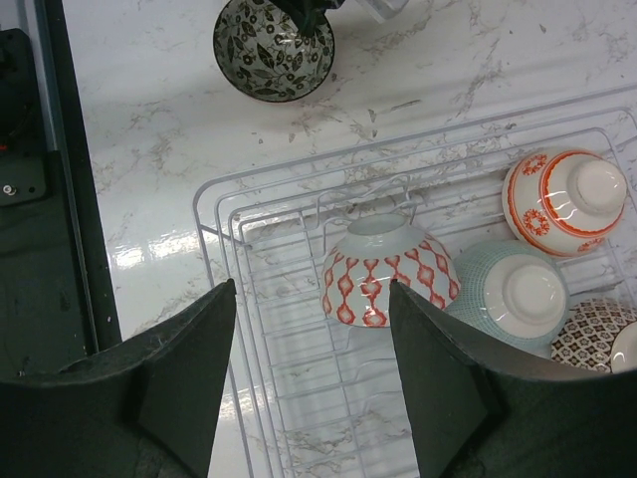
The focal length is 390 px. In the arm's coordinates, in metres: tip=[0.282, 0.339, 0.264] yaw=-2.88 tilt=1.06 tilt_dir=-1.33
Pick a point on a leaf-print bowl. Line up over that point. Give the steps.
Leaf-print bowl: pixel (275, 65)
Spot straight below the gripper: (306, 308)
Error right in the image ≈ -0.034 m
Error up in the image ≈ 0.257 m
Image right, in the arm's axes = (cos(yaw), sin(yaw)) = (cos(-2.88), sin(-2.88)) = (-0.966, -0.259)
Image up, in the arm's axes = (-sin(yaw), cos(yaw)) = (0.259, -0.966)
Move = error right × image right + error up × image up = -0.034 × (-0.966, -0.259) + 0.257 × (0.259, -0.966) = (0.099, -0.239) m
Goal = tip + move = (0.282, 0.339) + (0.099, -0.239) = (0.381, 0.100) m
Length of the move = √(0.099² + (-0.239)²) = 0.259 m
Lined up to begin with (within 0.02 m)? 0.259 ≥ 0.02, so no
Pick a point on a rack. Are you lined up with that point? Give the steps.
Rack: pixel (323, 413)
Spot straight below the gripper: (306, 308)
Error right in the image ≈ 0.017 m
Error up in the image ≈ -0.101 m
Image right, in the arm's axes = (cos(yaw), sin(yaw)) = (cos(-2.88), sin(-2.88)) = (-0.966, -0.259)
Image up, in the arm's axes = (-sin(yaw), cos(yaw)) = (0.259, -0.966)
Move = error right × image right + error up × image up = 0.017 × (-0.966, -0.259) + (-0.101) × (0.259, -0.966) = (-0.043, 0.093) m
Goal = tip + move = (0.282, 0.339) + (-0.043, 0.093) = (0.239, 0.432) m
Length of the move = √((-0.043)² + 0.093²) = 0.102 m
Lined up (within 0.02 m)? 0.102 ≥ 0.02, so no
